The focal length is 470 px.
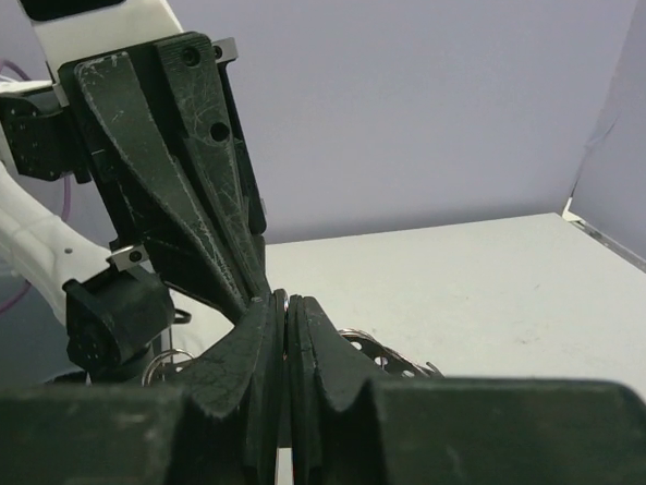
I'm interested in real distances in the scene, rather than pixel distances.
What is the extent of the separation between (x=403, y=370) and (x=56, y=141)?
395 mm

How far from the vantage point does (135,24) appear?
0.19 metres

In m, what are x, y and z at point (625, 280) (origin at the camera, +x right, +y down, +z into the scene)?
(0.449, 0.057, 0.723)

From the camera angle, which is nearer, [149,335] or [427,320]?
[149,335]

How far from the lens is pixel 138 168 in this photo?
17.7 centimetres

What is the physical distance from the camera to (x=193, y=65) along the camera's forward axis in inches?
7.43

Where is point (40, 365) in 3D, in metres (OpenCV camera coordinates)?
(-0.311, 0.136, 0.499)

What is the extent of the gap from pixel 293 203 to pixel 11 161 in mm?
454

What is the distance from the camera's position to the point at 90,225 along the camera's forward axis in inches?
26.26

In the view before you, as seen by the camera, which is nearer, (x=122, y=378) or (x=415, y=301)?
(x=122, y=378)

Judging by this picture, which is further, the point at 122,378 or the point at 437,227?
the point at 437,227

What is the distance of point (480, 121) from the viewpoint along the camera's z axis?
2.524 feet

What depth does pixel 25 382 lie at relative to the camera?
478mm

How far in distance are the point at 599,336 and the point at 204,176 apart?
59.8 centimetres

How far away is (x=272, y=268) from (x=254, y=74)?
0.27m

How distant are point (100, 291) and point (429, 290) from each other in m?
0.44

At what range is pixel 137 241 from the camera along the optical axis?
0.722 ft

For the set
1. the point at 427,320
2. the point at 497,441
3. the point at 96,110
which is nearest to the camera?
the point at 497,441

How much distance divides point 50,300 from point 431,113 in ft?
1.90

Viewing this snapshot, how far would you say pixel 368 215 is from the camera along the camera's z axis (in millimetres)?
802

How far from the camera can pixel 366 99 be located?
0.69 meters

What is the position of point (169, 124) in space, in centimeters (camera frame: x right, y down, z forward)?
(-6.2, -4.8, 18.9)

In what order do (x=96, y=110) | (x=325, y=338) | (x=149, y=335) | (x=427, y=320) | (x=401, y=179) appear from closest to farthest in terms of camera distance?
(x=325, y=338)
(x=96, y=110)
(x=149, y=335)
(x=427, y=320)
(x=401, y=179)
